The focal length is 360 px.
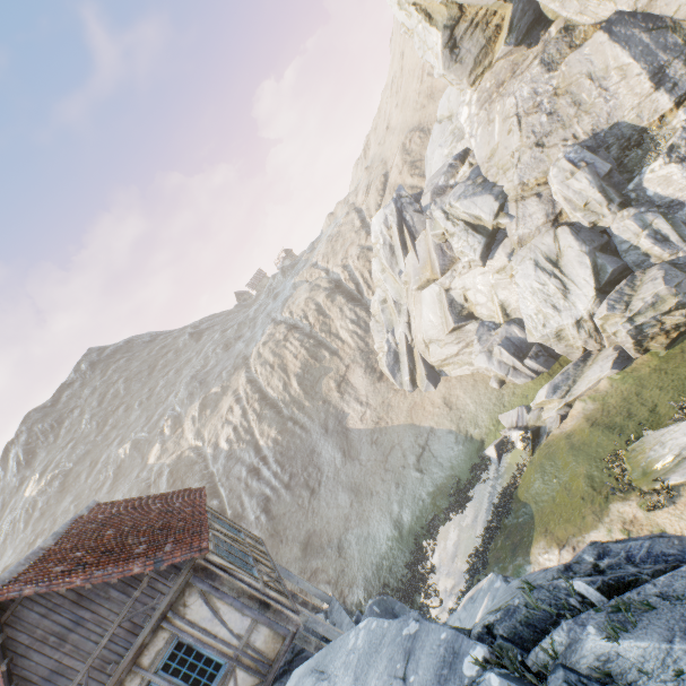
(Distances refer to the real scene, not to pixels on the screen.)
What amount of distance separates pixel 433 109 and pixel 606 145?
3233cm

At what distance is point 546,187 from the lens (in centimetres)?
2032

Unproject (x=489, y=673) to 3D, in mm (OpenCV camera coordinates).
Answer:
(1733, 3894, 4353)

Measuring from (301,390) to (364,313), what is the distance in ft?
36.1

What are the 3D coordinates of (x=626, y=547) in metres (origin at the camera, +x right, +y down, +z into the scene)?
(5.53, 3.98, 7.21)

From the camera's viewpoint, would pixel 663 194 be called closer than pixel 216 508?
Yes

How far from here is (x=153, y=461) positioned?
53.5m

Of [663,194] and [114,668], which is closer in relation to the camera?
[114,668]

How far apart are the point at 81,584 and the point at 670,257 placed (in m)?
23.0

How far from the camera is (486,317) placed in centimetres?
2445

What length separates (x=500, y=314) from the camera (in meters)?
23.5

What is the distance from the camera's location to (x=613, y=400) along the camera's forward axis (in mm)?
15762

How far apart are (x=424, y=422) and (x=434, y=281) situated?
1067 cm

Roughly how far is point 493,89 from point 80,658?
102ft

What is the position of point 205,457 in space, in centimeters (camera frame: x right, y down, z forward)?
(-1733, 1427, 4528)

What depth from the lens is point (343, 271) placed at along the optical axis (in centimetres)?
4621

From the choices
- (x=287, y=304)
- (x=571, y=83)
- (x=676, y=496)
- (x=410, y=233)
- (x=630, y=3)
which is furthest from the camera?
(x=287, y=304)

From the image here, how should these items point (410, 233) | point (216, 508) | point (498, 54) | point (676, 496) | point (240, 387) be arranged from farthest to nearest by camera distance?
point (240, 387)
point (216, 508)
point (410, 233)
point (498, 54)
point (676, 496)

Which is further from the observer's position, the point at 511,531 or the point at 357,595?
the point at 357,595

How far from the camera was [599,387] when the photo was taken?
1704 cm

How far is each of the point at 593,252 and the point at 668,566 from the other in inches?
673

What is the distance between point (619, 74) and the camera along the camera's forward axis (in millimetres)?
16750

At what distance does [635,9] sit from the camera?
16.2 m
